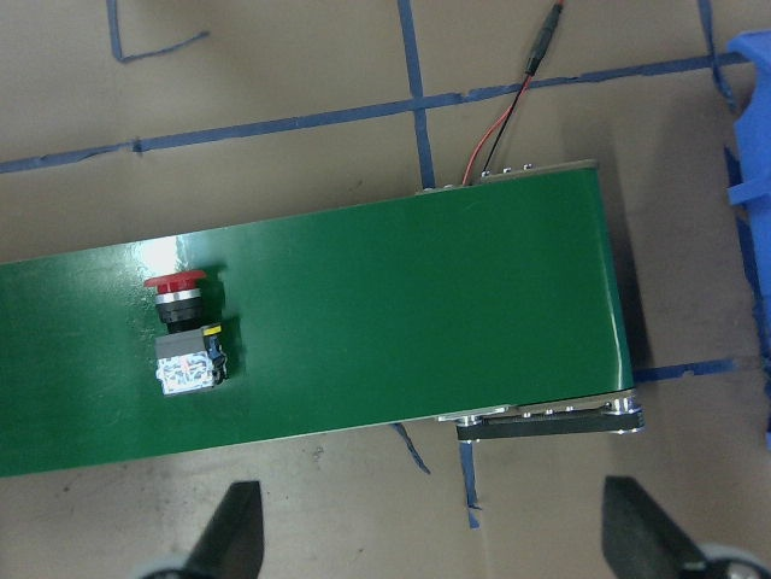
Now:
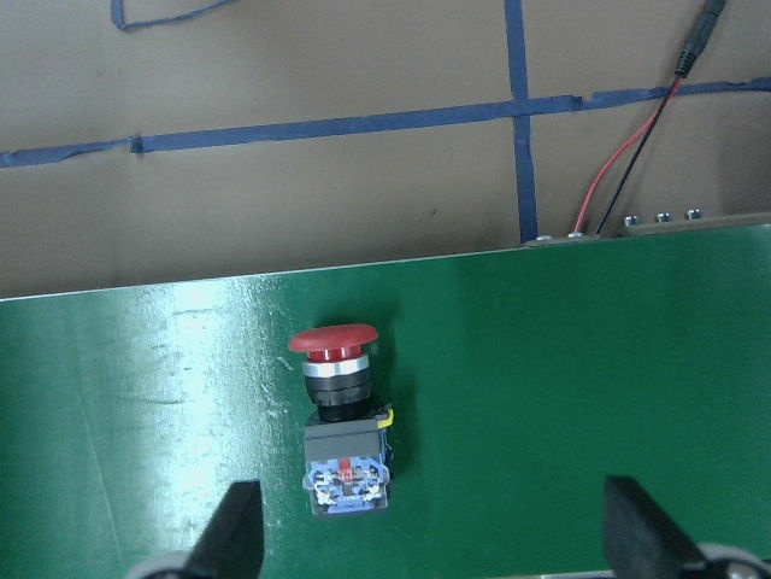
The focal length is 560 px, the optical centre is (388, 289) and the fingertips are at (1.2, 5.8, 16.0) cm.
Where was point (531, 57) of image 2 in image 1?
[424, 67]
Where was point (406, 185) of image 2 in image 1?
[338, 164]
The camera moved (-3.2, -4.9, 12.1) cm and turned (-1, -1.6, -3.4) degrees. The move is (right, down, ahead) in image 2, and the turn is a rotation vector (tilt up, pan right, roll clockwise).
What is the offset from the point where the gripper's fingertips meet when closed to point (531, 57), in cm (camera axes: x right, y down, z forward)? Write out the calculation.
Match in image 1: (424, 67)
Lens distortion: small
Without the rotation = (424, 67) rotated by (1, 1.6, 3.4) degrees = (454, 58)
Parallax in x = 454 - 531 = -77 px
Pixels from centre = 454 - 388 = 66 px
Depth = (focal length × move right - pixels from centre × move ahead) / parallax = (560 × (-3.2) - 66 × 12.1) / (-77) = (-1792 - 798.6) / (-77) = -2590.6 / (-77) = 33.6 cm
Right of the camera = (x - centre x) × depth / focal length = (531 - 388) × 33.6 / 560 = 8.6 cm
Down from the camera = (y - centre y) × depth / focal length = (57 - 289) × 33.6 / 560 = -13.9 cm
Offset = (right, down, depth) - fingertips = (8.6, -13.9, 33.6) - (1.2, 5.8, 16.0) = (7.4, -19.7, 17.6) cm
If I closed now, would that point be between the fingertips? no
